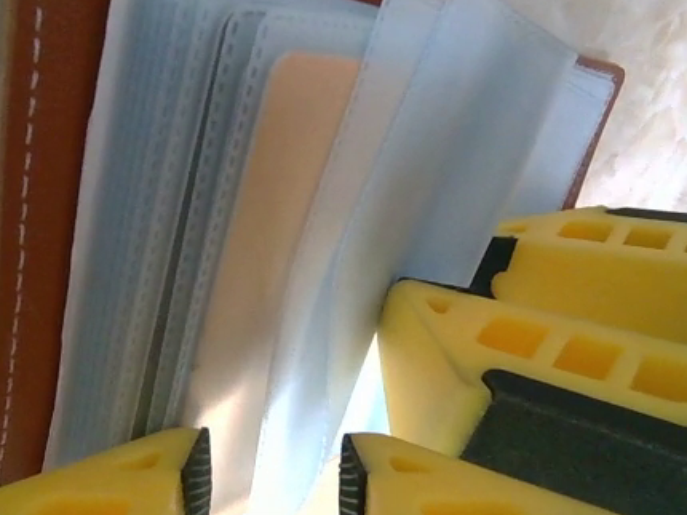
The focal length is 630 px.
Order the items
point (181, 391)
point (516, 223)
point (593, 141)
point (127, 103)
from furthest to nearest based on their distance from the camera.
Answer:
1. point (593, 141)
2. point (516, 223)
3. point (181, 391)
4. point (127, 103)

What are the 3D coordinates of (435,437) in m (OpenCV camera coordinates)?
(0.014, 0.029, 0.104)

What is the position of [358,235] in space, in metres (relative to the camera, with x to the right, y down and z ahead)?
(0.002, -0.004, 0.109)

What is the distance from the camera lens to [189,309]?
0.086 m

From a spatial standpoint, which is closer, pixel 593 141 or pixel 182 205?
pixel 182 205

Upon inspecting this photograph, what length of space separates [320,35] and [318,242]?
3.4cm

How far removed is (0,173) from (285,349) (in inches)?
2.23

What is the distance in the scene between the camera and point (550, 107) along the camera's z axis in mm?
135

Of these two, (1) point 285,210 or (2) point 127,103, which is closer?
(2) point 127,103

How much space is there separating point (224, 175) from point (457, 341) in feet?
0.160

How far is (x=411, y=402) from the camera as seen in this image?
0.375 ft

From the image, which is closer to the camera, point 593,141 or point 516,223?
point 516,223

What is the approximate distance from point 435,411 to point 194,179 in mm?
55

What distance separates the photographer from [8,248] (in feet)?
0.237

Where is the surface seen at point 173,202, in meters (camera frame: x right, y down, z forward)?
(-0.021, -0.007, 0.077)

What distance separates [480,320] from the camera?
0.363ft

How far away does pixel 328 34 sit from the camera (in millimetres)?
81

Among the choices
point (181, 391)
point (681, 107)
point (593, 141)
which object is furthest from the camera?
point (681, 107)

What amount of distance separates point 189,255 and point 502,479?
47 millimetres

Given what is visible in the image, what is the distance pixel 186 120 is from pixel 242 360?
43 millimetres

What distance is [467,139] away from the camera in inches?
4.71

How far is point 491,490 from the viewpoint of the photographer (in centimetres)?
7.5

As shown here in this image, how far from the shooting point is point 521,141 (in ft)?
0.431
